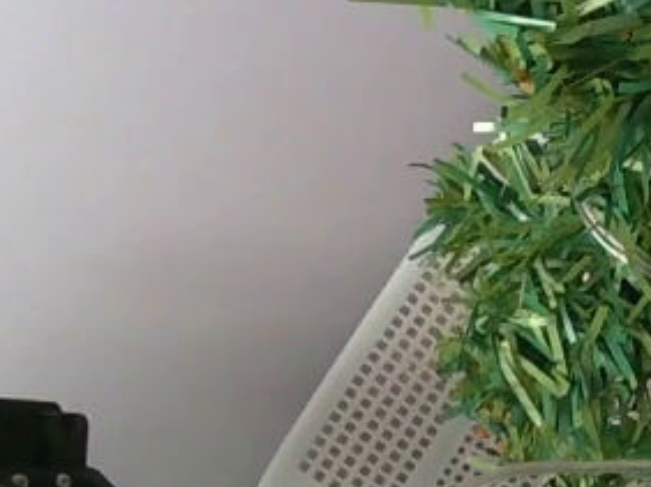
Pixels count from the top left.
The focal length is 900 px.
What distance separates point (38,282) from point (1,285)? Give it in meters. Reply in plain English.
0.029 m

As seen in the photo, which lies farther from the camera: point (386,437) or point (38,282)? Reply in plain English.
Farther: point (38,282)

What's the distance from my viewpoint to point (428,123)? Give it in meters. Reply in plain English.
Maybe 0.909 m.

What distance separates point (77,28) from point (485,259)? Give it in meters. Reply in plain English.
Estimated: 0.622 m.

